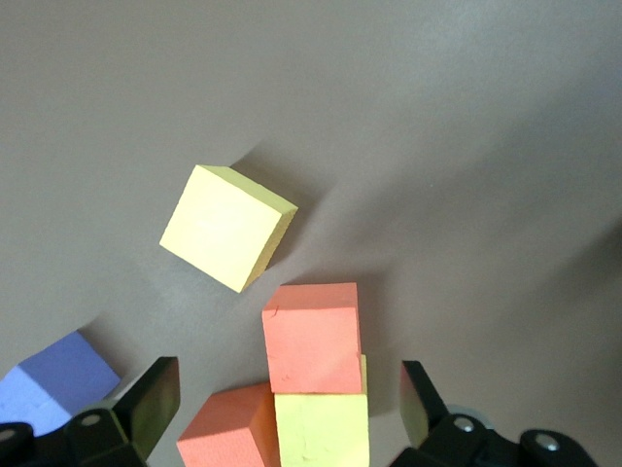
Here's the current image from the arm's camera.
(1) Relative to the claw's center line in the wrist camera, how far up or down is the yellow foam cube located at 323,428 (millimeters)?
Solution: That's 79 millimetres down, gripper frame.
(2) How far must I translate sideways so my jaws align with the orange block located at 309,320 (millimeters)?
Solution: For the orange block located at 309,320: 7 millimetres right.
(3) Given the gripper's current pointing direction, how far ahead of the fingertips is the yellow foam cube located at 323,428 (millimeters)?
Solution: Close to 90 millimetres.
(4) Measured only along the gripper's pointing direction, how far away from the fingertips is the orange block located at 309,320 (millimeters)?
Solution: Looks like 85 millimetres.
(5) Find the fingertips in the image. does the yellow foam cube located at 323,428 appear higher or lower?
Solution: In the image, the yellow foam cube located at 323,428 appears lower than the fingertips.
